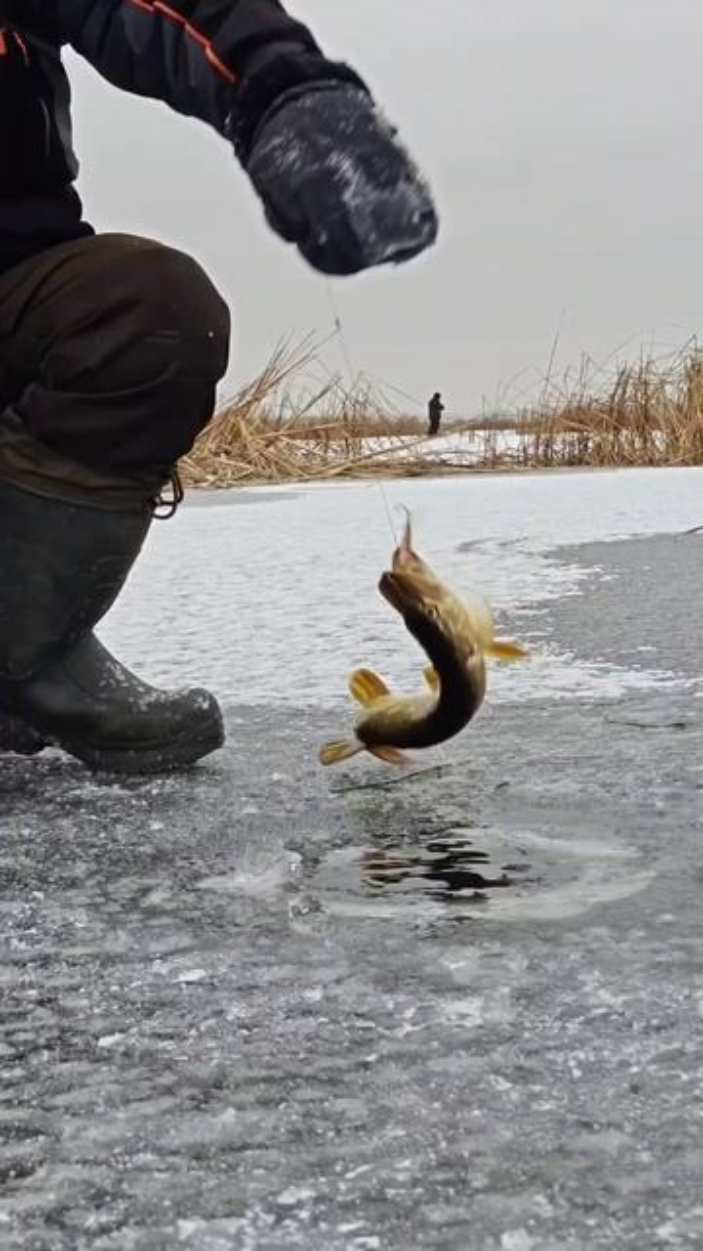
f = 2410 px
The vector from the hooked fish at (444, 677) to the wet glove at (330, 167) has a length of 1.8 ft.
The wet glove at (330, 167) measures 0.5 ft across.
